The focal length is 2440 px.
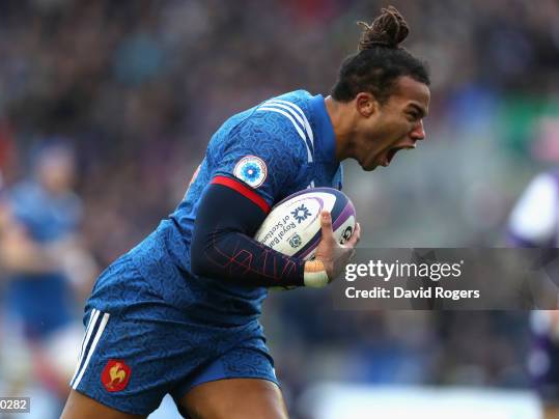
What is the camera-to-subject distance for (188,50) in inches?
1302

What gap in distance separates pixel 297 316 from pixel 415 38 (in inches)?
231

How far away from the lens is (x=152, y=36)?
112 ft

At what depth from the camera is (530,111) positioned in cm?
2513

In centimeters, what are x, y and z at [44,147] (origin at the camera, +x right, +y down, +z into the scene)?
(-292, -77, 3032)

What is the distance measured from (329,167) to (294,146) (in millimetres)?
484

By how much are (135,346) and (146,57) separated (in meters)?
24.8

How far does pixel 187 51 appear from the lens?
33.0 meters

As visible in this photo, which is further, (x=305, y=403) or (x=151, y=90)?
(x=151, y=90)

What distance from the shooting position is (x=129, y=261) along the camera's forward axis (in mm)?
9359

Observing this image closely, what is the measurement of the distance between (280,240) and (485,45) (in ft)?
60.5

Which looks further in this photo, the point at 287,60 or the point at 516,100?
the point at 287,60

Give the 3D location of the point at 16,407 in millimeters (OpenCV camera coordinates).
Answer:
(-1377, 1033, 12764)

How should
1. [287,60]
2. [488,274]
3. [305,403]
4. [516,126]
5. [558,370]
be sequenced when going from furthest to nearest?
[287,60]
[516,126]
[305,403]
[558,370]
[488,274]

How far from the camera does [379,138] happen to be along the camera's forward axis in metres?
9.00

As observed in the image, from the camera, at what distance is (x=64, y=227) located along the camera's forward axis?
70.9 feet

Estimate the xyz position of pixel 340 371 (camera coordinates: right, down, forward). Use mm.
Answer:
(551, 1461, 21985)

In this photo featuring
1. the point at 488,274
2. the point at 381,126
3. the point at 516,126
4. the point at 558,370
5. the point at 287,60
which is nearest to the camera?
the point at 381,126

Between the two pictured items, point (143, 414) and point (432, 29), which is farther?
point (432, 29)

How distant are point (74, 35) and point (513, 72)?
36.3 ft

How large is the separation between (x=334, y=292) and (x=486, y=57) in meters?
14.9

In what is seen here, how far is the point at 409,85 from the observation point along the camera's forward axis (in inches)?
351

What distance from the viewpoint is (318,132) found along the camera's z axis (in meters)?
8.91
